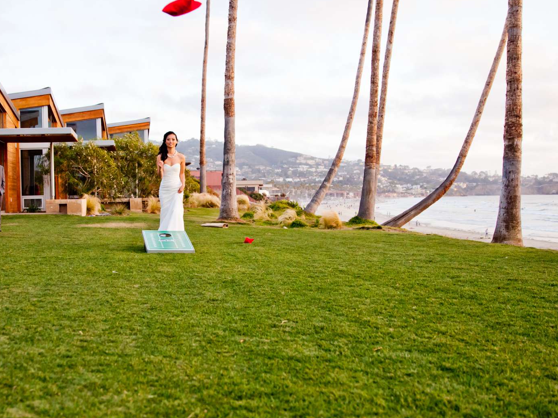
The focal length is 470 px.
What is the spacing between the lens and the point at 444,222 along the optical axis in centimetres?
3387

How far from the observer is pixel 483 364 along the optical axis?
11.5 ft

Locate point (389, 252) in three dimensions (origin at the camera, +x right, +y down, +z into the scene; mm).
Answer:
(2049, 856, 9530)

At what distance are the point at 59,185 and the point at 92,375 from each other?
24.8m

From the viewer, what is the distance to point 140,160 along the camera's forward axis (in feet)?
81.0

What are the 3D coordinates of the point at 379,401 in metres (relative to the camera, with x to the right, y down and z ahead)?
(0.55, 1.10, 2.75)

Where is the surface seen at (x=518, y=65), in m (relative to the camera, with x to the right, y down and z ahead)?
(5.32, -3.23, 12.04)

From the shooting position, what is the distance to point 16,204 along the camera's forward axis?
813 inches

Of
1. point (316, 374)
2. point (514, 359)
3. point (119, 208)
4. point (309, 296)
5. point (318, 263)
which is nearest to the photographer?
point (316, 374)

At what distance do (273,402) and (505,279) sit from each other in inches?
204

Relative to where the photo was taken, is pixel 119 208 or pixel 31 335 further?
pixel 119 208

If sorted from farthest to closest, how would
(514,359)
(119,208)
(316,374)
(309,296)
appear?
1. (119,208)
2. (309,296)
3. (514,359)
4. (316,374)

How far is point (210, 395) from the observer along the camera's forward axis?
8.61ft

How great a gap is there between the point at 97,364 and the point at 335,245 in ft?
25.8

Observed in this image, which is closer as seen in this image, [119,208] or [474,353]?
[474,353]

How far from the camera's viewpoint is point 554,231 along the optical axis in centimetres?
2638

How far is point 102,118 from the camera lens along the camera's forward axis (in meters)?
32.7

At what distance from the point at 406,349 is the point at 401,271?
3.62 m

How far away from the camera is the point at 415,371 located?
3.26 metres

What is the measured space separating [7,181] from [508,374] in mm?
22487

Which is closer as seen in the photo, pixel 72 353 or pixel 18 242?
pixel 72 353

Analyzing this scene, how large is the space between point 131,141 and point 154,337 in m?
22.7

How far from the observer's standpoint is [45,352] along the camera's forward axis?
312 centimetres
